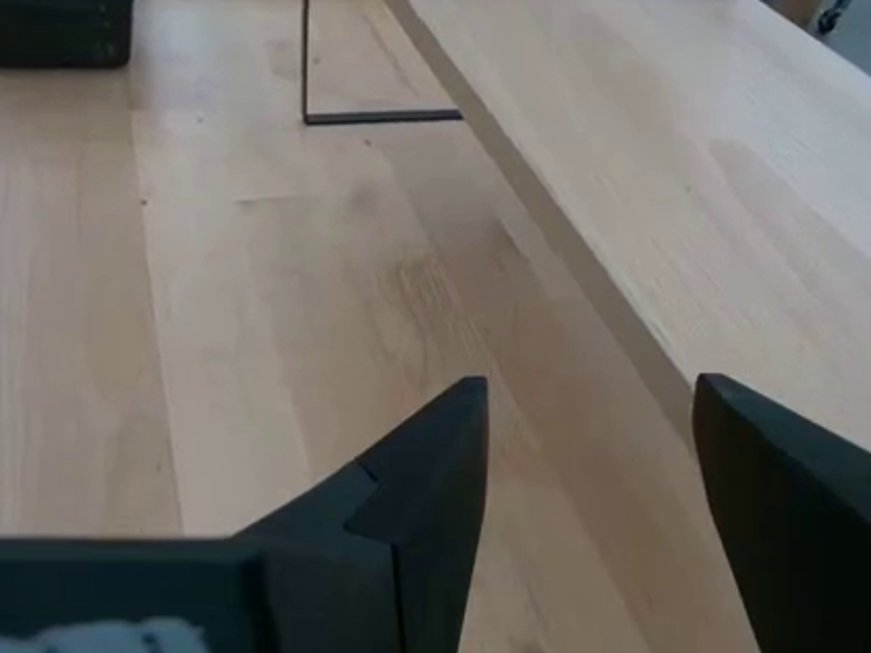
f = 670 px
side-to-side offset of the black basket near 32,21 from fingertips
a: 294 mm to the left
b: 294 mm to the right
a
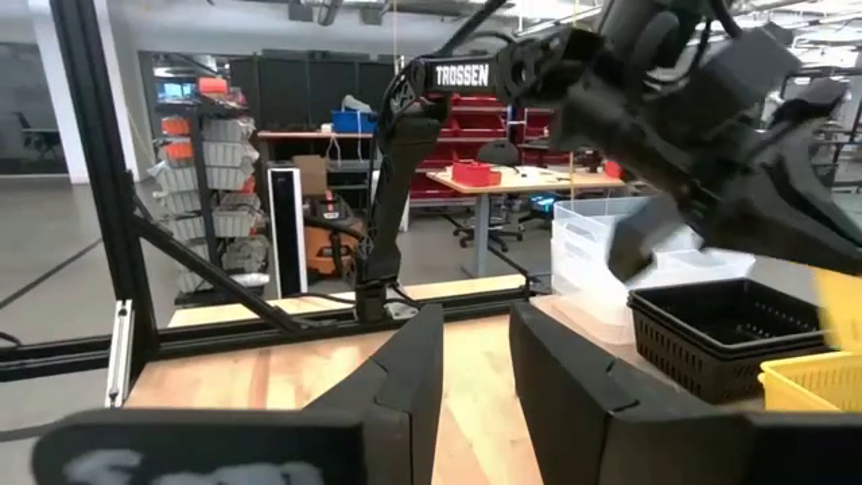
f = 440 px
side-to-side offset of the black basket near 719,325 from fingertips
a: 284 mm to the right
b: 284 mm to the left
a
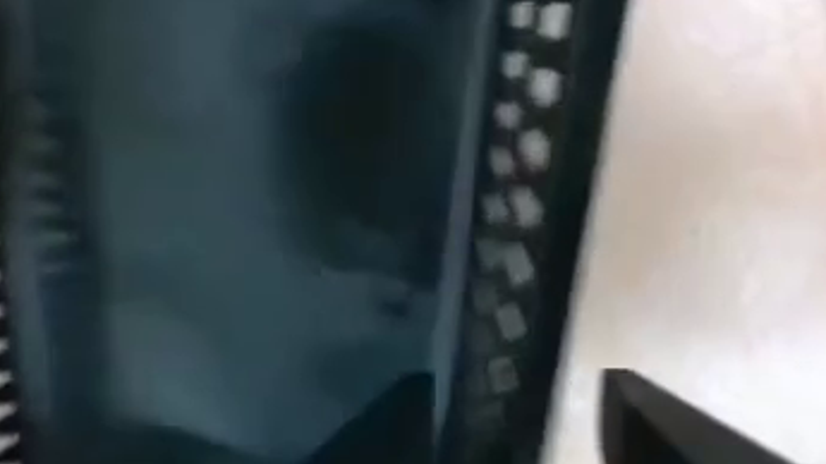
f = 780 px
side-to-side offset of the black basket near 140,104 from fingertips
a: 60 mm to the left
b: 60 mm to the right
a
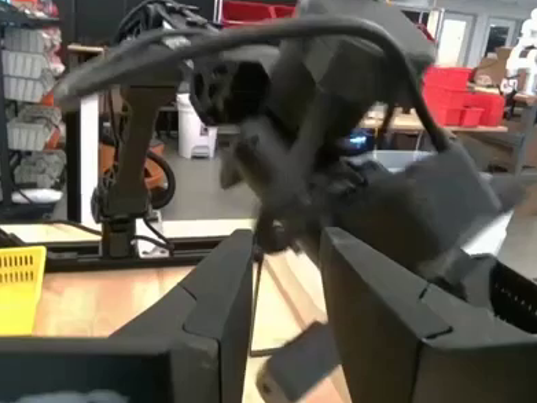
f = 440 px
side-to-side offset of the black basket near 529,306 from fingertips
a: 224 mm to the left
b: 224 mm to the right
b
